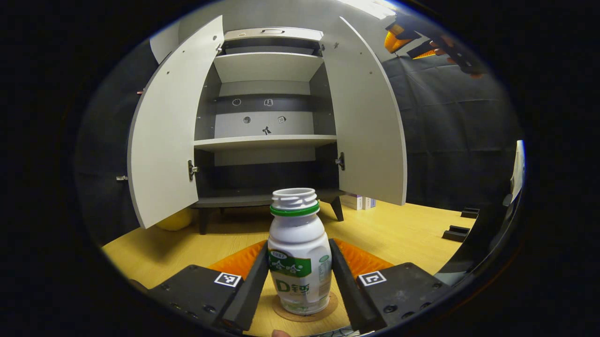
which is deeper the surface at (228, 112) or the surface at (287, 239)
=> surface at (228, 112)
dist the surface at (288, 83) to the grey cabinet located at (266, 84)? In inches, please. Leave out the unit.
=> 4.9
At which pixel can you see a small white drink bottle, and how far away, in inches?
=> (299, 262), 3.7 inches
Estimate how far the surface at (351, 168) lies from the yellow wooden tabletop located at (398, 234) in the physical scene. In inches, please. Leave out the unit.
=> 10.8
